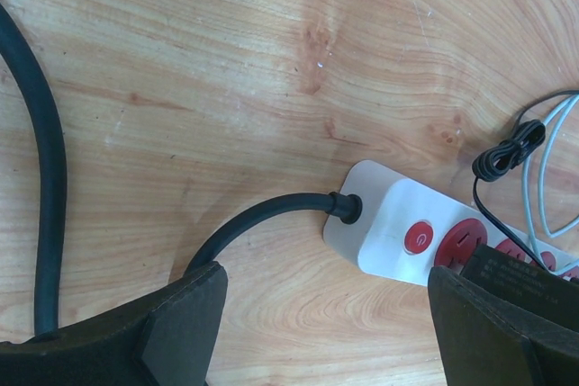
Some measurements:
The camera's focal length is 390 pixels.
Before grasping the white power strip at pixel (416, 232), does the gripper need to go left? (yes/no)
No.
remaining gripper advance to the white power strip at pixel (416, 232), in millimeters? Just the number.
28
